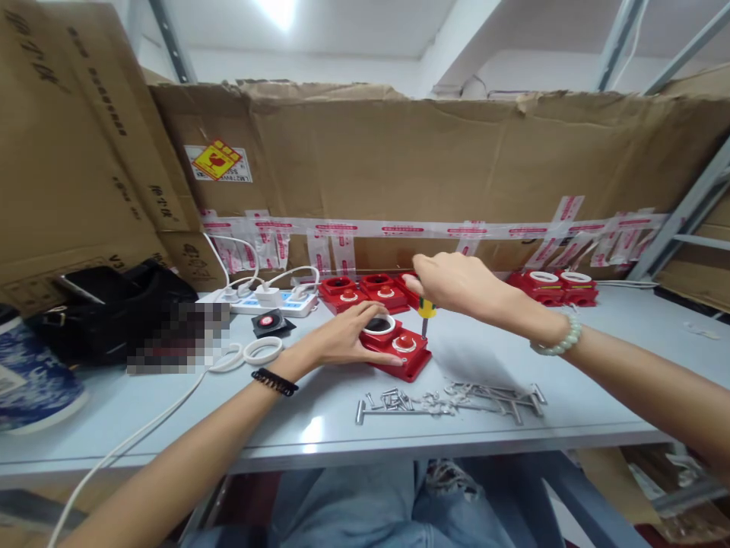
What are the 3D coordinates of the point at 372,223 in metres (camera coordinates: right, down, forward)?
(0.016, -0.131, 0.473)

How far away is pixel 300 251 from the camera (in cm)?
53.1

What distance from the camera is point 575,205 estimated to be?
0.439m

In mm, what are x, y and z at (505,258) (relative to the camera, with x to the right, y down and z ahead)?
(326, -47, 527)

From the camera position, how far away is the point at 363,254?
519 mm

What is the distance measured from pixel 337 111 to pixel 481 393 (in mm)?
555

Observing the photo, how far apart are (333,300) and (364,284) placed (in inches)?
3.11

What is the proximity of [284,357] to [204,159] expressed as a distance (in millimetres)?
458

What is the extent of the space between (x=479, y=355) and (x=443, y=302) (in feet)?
0.692

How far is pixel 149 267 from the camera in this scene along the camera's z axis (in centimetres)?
47.2

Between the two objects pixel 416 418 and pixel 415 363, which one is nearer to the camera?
pixel 416 418

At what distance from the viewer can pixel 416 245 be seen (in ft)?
1.664

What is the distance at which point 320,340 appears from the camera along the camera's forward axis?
29.9 centimetres

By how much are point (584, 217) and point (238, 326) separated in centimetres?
75.9

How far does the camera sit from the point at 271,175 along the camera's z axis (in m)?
0.438

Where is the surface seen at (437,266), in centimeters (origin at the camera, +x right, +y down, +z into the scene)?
(7.1, -1.0, 22.7)

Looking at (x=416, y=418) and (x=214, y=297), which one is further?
(x=214, y=297)

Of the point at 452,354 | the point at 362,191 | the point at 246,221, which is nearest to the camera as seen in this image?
the point at 452,354

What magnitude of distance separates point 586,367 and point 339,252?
45.1 cm

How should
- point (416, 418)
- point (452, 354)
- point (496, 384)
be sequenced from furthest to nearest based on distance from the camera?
1. point (452, 354)
2. point (496, 384)
3. point (416, 418)

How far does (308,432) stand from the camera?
0.873 ft

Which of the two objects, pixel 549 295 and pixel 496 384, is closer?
pixel 496 384

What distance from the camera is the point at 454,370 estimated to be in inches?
12.76
